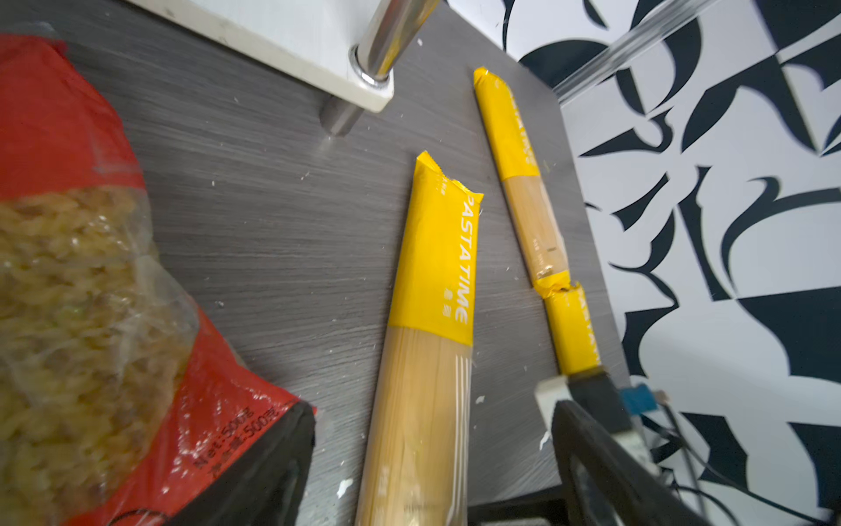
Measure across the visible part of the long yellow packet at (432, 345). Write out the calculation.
Physical size ≈ 7.4 cm
Opposite edges: (385, 338), (472, 351)
Size in the image = √((472 - 385)² + (351 - 338)²) = 88 px
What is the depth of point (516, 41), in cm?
55.6
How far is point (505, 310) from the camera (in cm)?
33.8
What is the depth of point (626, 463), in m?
0.067
